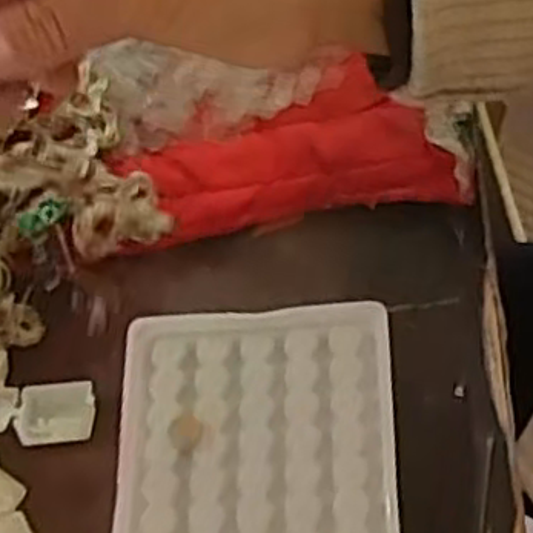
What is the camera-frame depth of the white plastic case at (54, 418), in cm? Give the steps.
Edges: (13, 417), (95, 417)
Physical size across the line of sight: about 3.1 cm
Size in the image = 95 - 13 = 82 px
Focal length: about 980 px
Depth = focal length * physical size / size in the image = 980 * 3.1 / 82 = 37.0 cm
